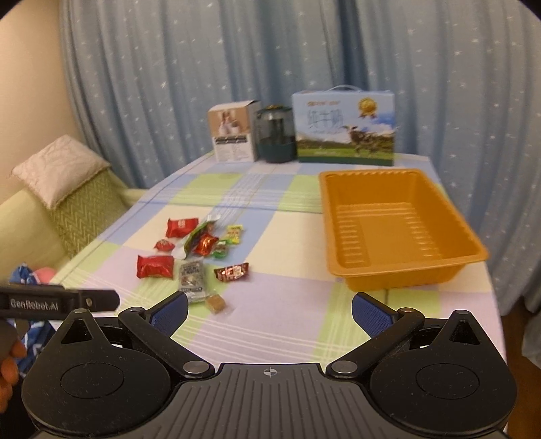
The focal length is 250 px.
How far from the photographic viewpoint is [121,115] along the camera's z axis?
42.87 inches

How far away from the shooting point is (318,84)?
0.699m

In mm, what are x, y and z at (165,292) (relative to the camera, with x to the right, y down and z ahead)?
(-162, 91, 366)

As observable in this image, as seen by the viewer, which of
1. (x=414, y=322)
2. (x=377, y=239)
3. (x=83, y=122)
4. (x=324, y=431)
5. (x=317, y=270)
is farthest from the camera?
(x=83, y=122)

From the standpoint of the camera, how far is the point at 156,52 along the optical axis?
32.55 inches

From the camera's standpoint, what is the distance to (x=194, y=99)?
94.0 cm

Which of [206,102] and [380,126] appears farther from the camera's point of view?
[206,102]

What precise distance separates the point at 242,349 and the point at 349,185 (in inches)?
14.01

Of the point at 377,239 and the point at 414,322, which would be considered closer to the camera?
the point at 414,322

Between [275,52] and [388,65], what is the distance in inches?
16.45

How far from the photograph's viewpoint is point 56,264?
952 mm

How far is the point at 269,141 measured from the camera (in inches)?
28.29

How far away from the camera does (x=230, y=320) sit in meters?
0.313

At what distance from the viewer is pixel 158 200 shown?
2.130 ft

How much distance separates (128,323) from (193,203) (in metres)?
0.555

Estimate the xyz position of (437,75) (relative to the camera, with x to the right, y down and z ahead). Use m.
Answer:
(0.543, -0.515, 0.563)

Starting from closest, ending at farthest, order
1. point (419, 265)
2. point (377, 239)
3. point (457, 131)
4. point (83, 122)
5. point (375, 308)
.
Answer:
1. point (375, 308)
2. point (419, 265)
3. point (377, 239)
4. point (457, 131)
5. point (83, 122)

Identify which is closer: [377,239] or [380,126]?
[377,239]

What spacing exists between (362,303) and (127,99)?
4.678 feet

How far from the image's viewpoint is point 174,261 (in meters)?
0.428

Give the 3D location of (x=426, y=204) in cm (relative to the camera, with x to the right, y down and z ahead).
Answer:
(28.6, -5.5, 39.8)

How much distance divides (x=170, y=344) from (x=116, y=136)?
1.545 metres

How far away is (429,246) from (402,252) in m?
0.054
